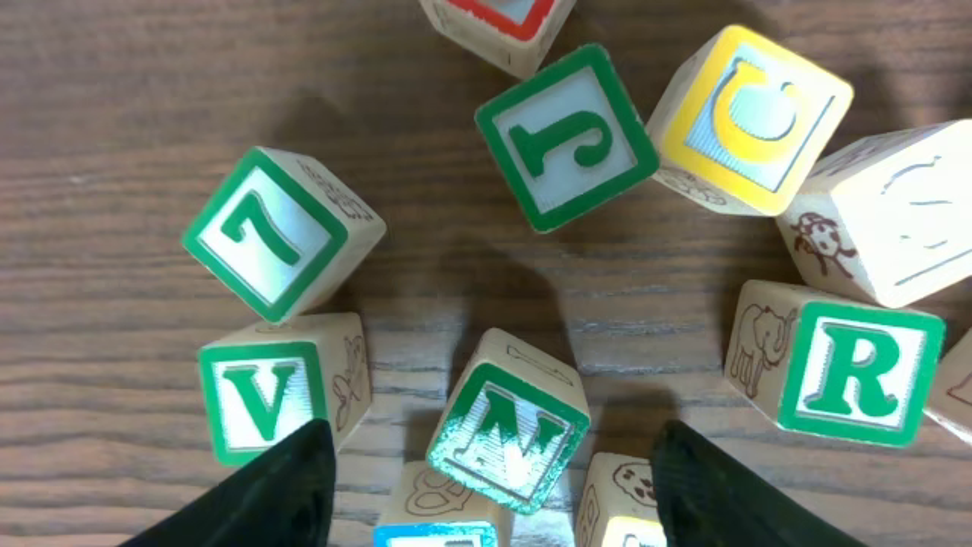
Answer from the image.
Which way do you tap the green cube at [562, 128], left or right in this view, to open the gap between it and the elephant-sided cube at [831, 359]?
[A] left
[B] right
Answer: [A]
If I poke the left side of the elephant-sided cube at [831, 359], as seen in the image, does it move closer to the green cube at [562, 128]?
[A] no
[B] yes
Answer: [A]
